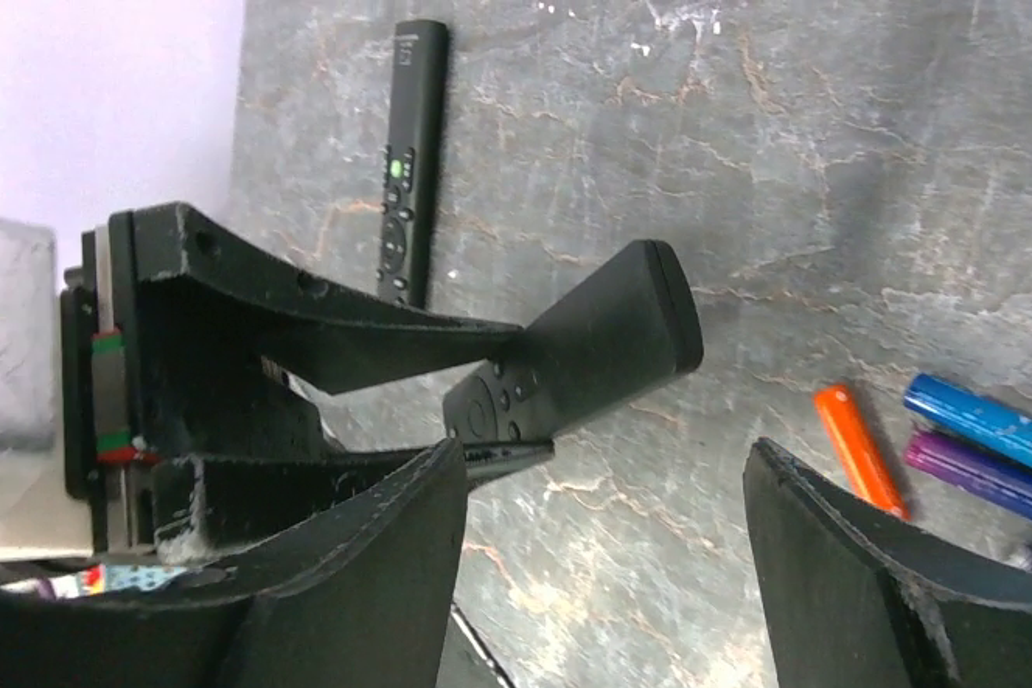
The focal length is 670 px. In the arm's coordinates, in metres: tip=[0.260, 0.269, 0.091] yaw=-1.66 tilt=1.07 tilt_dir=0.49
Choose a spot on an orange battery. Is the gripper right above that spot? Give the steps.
Orange battery: at (846, 427)
Going straight down, the gripper lands at: (795, 417)
Gap right in the picture: about 0.021 m
Gap up in the picture: about 0.000 m
Picture right, in the arm's axes = (cos(yaw), sin(yaw)) = (cos(-1.66), sin(-1.66)) = (-0.089, -0.996)
Picture up, in the arm's axes = (-sin(yaw), cos(yaw)) = (0.996, -0.089)
Move = gap right * picture right + gap up * picture up = 0.021 * (-0.089, -0.996) + 0.000 * (0.996, -0.089) = (-0.002, -0.021) m
Goal = tip + move = (0.260, 0.269) + (-0.002, -0.021) = (0.258, 0.248) m
Length of the move = sqrt((-0.002)^2 + (-0.021)^2) = 0.021 m
Lined up (within 0.02 m)? 0.021 >= 0.02, so no
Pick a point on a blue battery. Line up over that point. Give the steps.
Blue battery: at (970, 415)
Going straight down, the gripper lands at: (795, 417)
Gap right in the picture: about 0.054 m
Gap up in the picture: about 0.007 m
Picture right, in the arm's axes = (cos(yaw), sin(yaw)) = (cos(-1.66), sin(-1.66)) = (-0.089, -0.996)
Picture up, in the arm's axes = (-sin(yaw), cos(yaw)) = (0.996, -0.089)
Move = gap right * picture right + gap up * picture up = 0.054 * (-0.089, -0.996) + 0.007 * (0.996, -0.089) = (0.002, -0.054) m
Goal = tip + move = (0.260, 0.269) + (0.002, -0.054) = (0.262, 0.215) m
Length of the move = sqrt(0.002^2 + (-0.054)^2) = 0.054 m
Already lined up (within 0.02 m)? 0.054 >= 0.02, so no
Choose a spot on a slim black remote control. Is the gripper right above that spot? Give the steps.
Slim black remote control: at (420, 34)
Going straight down, the gripper lands at: (795, 417)
Gap right in the picture: about -0.197 m
Gap up in the picture: about 0.171 m
Picture right, in the arm's axes = (cos(yaw), sin(yaw)) = (cos(-1.66), sin(-1.66)) = (-0.089, -0.996)
Picture up, in the arm's axes = (-sin(yaw), cos(yaw)) = (0.996, -0.089)
Move = gap right * picture right + gap up * picture up = -0.197 * (-0.089, -0.996) + 0.171 * (0.996, -0.089) = (0.188, 0.181) m
Goal = tip + move = (0.260, 0.269) + (0.188, 0.181) = (0.448, 0.450) m
Length of the move = sqrt(0.188^2 + 0.181^2) = 0.261 m
Lined up (within 0.02 m)? 0.261 >= 0.02, so no
